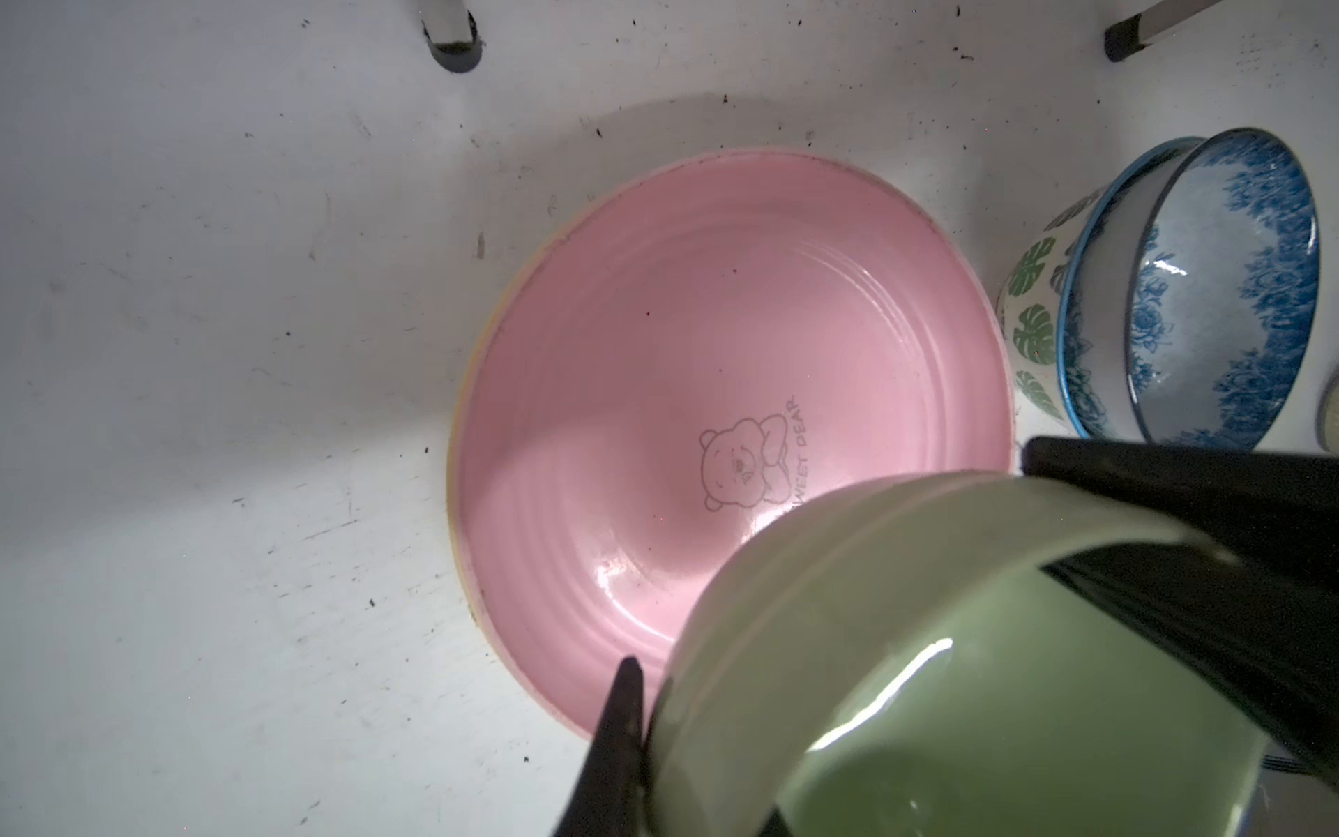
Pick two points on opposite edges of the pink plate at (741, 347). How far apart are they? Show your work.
Physical span ≈ 18.6 cm
Edge pixels: (459, 562), (948, 240)
Span in pixels = √((948 - 459)² + (562 - 240)²) = 585 px
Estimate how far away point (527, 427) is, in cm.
15.0
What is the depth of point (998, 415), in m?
0.180
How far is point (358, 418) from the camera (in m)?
0.163
